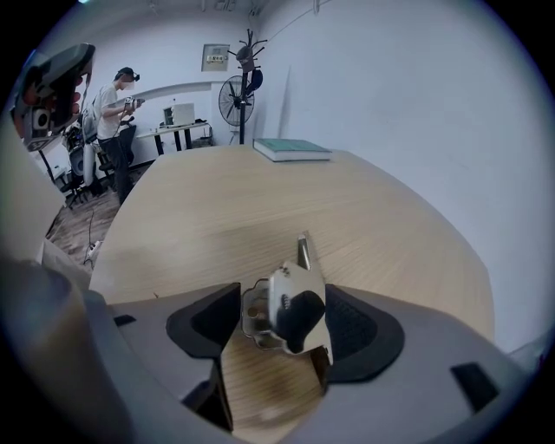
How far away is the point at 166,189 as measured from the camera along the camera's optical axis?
21.8cm

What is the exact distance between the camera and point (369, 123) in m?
0.575

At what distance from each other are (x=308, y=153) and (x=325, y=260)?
0.385m

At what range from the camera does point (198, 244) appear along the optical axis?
0.143 m

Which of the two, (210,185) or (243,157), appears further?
(243,157)

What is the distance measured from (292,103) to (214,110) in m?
2.024

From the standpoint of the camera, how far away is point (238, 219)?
181mm

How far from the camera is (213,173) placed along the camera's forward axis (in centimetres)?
28.1

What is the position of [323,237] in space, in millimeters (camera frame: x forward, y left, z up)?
(176, -61, -23)

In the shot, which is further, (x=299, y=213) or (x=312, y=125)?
(x=312, y=125)

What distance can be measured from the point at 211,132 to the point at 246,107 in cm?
111.1

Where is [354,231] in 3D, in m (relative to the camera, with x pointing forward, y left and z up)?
(0.193, -0.120, -0.017)

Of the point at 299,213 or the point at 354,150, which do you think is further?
the point at 354,150

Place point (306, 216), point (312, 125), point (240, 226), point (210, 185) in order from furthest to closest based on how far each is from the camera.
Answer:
point (312, 125) > point (210, 185) > point (306, 216) > point (240, 226)

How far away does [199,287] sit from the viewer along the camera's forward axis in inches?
4.21

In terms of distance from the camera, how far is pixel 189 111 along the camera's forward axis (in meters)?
1.179

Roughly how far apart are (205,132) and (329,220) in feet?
10.047

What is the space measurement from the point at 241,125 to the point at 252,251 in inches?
62.80

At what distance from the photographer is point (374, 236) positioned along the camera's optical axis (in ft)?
0.625

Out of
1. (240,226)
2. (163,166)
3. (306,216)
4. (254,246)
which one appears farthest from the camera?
(163,166)

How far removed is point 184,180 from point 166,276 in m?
0.224

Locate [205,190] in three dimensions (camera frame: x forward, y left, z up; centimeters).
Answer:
(22.8, 14.1, 5.8)

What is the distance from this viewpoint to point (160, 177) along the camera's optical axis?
0.832 feet
